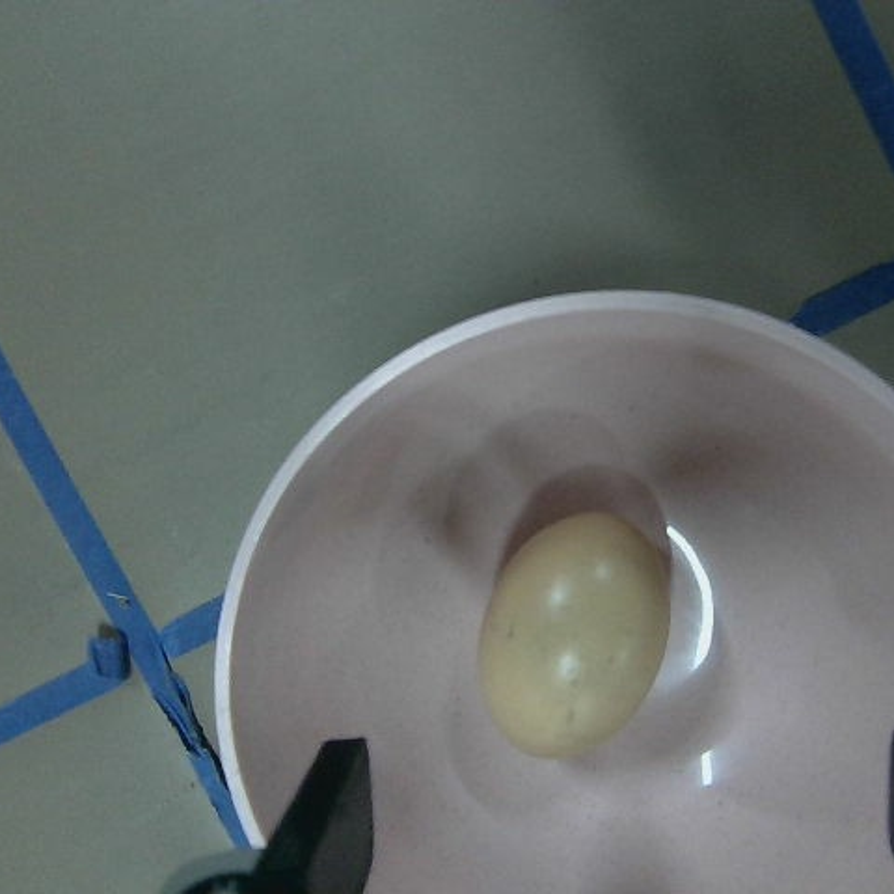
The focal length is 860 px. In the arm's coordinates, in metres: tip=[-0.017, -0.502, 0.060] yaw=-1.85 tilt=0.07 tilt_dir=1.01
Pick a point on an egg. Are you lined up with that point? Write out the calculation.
Egg: pixel (578, 615)
Spot straight below the gripper: (621, 705)
Offset right in the picture ≈ -0.009 m
Offset up in the picture ≈ 0.019 m
Picture right, in the arm's axes = (cos(yaw), sin(yaw)) = (cos(-1.85), sin(-1.85)) = (-0.276, -0.961)
Picture up, in the arm's axes = (-sin(yaw), cos(yaw)) = (0.961, -0.276)
Move = offset right · picture right + offset up · picture up = -0.009 · (-0.276, -0.961) + 0.019 · (0.961, -0.276) = (0.021, 0.003) m
Target = tip + move = (-0.017, -0.502) + (0.021, 0.003) = (0.004, -0.499) m
Length of the move = √(0.021² + 0.003²) = 0.021 m
Lined up (within 0.02 m)? 0.021 ≥ 0.02, so no
